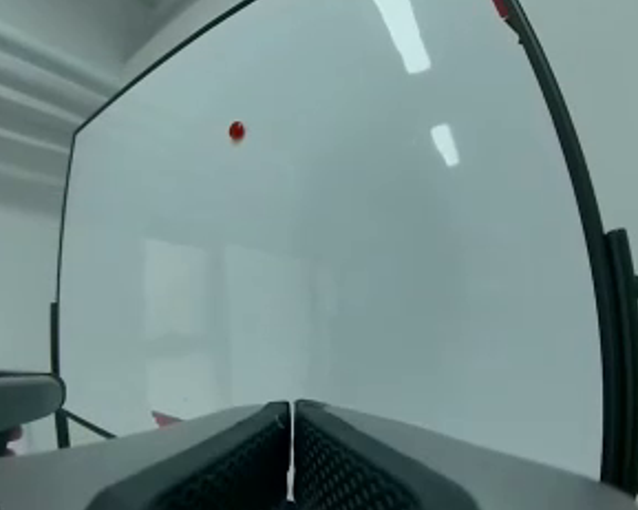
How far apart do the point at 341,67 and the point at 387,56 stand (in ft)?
0.232

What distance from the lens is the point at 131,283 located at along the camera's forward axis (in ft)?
2.083

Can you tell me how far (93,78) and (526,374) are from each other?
1.561 m

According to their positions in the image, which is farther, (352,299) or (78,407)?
(78,407)

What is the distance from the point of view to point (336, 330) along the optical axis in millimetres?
407

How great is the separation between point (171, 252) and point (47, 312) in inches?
46.59

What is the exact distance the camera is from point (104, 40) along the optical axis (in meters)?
1.461

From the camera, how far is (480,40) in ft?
1.160

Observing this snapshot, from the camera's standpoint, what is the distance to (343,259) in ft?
1.353

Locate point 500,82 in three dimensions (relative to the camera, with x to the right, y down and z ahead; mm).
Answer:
(215, -198, 340)

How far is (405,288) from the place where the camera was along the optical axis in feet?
1.223

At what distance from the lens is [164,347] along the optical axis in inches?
22.09

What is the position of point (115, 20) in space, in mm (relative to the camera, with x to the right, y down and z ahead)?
(-1210, -1409, 1528)

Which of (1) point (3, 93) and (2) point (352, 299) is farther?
(1) point (3, 93)

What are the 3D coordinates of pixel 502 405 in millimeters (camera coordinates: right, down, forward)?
(189, 155, 310)

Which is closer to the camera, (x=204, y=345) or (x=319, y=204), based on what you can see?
(x=319, y=204)

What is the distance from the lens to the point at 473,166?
1.146 feet

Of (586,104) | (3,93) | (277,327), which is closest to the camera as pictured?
(586,104)

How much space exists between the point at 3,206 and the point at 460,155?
1.717m

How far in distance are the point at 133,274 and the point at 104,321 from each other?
16.3 centimetres

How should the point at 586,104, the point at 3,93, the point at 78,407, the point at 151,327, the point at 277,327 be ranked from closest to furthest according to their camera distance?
the point at 586,104 < the point at 277,327 < the point at 151,327 < the point at 78,407 < the point at 3,93

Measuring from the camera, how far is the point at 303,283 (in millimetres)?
436

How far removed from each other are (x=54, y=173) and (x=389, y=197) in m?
1.691
